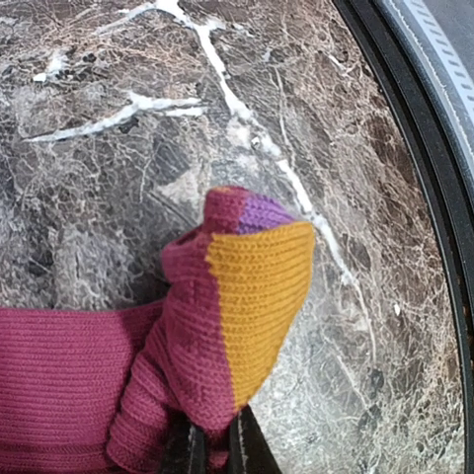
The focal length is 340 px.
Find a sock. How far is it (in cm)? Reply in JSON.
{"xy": [238, 272], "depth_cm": 6.9}
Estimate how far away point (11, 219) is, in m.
0.106
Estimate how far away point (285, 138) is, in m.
0.139
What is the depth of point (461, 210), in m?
0.160
